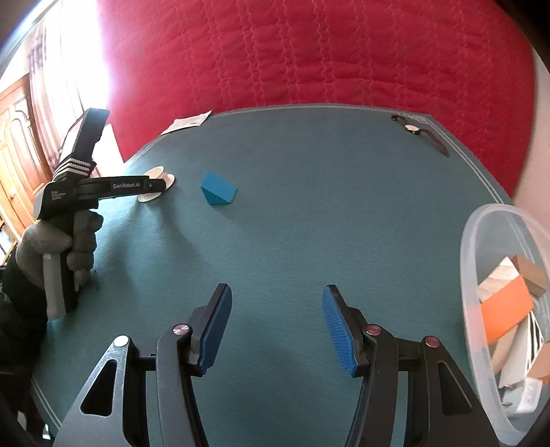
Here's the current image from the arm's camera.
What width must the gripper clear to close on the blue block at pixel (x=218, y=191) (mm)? 39mm.
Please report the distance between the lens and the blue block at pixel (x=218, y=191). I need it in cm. 21.9cm.
